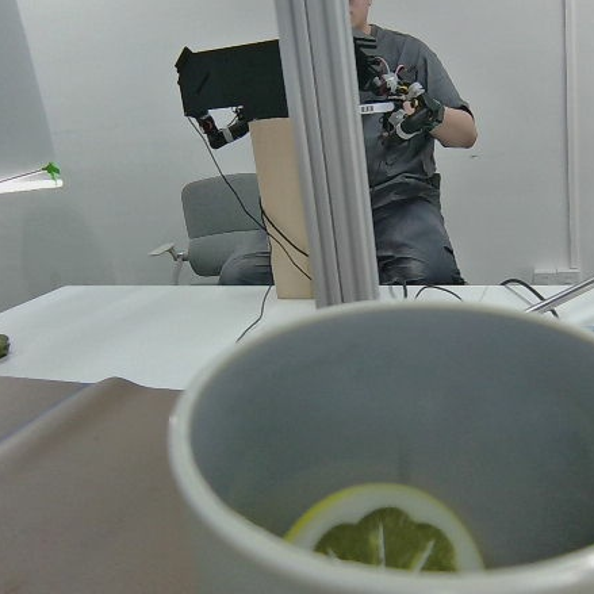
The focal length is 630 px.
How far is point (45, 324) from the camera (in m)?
1.45
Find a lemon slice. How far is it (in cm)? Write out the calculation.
Position in the image: (386, 525)
Edges: (306, 511), (473, 539)
Size in pixels = √((473 − 306)² + (539 − 511)²) = 169 px
Actual size ≈ 4.8 cm
Distance from the camera = focal length × actual size / size in pixels = 630 × 4.8 / 169 = 17.9 cm
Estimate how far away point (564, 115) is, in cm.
231.4
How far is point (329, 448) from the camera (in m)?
0.18
